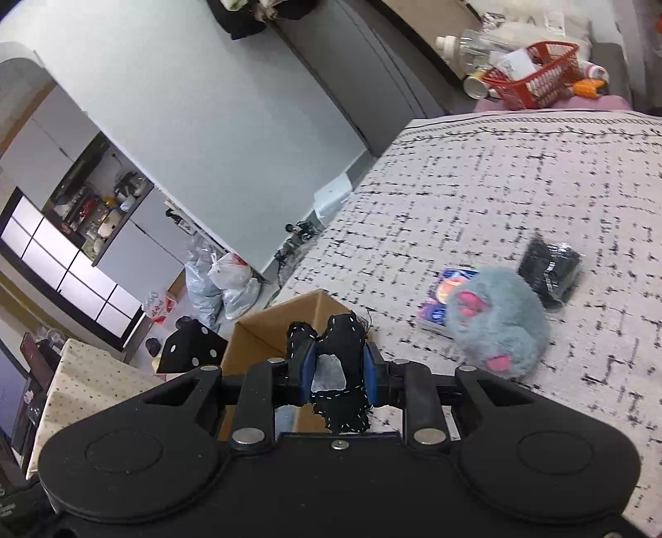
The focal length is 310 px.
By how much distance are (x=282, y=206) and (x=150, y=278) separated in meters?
1.500

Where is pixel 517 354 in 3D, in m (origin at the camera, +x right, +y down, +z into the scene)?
(0.122, 0.056, 0.184)

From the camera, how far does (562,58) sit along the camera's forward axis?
32.9 centimetres

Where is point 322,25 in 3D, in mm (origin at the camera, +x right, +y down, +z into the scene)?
(-76, -1062, 1007)

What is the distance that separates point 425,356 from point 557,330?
13.5cm

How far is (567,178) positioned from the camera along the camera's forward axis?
0.953ft

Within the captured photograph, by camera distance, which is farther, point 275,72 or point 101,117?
point 275,72

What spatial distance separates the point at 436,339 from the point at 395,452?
0.861 ft

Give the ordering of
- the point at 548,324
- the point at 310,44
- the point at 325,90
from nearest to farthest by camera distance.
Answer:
the point at 548,324
the point at 310,44
the point at 325,90

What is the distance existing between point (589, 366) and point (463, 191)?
0.288m

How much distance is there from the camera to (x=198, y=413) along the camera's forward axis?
0.209ft

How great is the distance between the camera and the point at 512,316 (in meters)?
0.198

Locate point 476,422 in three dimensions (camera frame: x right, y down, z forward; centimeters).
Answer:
(3.3, 3.7, 6.4)

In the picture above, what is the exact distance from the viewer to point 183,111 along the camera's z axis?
1060 millimetres

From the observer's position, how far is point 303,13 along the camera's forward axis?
912 millimetres

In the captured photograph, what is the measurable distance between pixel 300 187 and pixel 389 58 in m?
0.752

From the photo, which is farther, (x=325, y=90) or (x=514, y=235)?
(x=325, y=90)

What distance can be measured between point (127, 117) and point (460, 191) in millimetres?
1287

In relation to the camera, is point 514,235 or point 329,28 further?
point 329,28

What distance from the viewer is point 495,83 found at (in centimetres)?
42.1

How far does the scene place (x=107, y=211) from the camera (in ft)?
6.624

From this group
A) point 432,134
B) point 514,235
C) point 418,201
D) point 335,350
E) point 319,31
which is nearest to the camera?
point 335,350

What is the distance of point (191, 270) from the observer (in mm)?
1514
